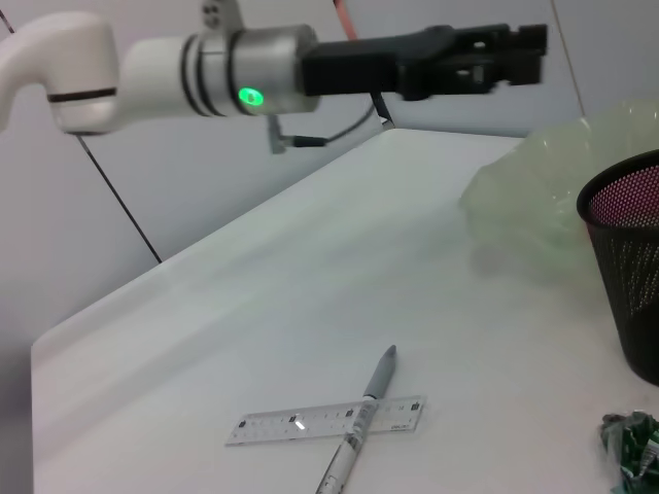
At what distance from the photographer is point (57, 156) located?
0.792 metres

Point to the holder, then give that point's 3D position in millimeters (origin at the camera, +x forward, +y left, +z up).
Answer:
[626,257], at (303, -140, -5)

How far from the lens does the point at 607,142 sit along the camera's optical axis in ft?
1.748

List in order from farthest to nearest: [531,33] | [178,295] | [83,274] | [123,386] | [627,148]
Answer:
[83,274], [178,295], [123,386], [627,148], [531,33]

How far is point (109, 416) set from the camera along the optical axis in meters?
0.556

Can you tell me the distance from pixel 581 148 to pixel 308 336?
28.5 centimetres

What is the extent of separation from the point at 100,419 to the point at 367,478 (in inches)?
11.72

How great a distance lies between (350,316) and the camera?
53.4cm

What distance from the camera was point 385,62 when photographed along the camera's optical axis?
39.4cm

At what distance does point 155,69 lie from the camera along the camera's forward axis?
1.402ft

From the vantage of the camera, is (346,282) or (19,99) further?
(19,99)

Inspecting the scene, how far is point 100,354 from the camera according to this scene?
68.2cm

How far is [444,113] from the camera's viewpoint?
84.6 centimetres

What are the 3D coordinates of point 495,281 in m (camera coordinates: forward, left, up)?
(0.490, -0.125, -0.026)

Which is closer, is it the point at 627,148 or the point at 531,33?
the point at 531,33

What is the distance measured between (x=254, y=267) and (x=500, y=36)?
415 mm

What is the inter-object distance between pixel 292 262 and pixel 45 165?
355 millimetres

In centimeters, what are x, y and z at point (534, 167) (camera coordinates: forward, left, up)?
(54.5, -17.3, 7.1)
